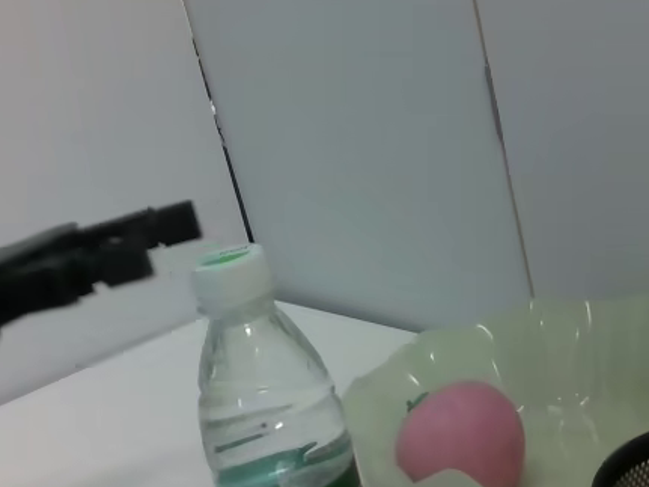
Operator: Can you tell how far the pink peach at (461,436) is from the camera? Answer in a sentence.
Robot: The pink peach at (461,436) lies at roughly 445 mm from the camera.
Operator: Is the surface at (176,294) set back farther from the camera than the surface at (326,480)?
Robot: Yes
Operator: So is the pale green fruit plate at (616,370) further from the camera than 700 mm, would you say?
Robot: No
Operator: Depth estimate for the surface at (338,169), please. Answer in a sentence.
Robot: By my estimate, the surface at (338,169) is 751 mm from the camera.
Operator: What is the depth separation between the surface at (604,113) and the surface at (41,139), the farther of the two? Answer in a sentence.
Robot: The camera's distance to the surface at (41,139) is greater than its distance to the surface at (604,113) by 304 mm.
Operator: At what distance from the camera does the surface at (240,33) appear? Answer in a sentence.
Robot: The z-distance from the camera to the surface at (240,33) is 803 mm.
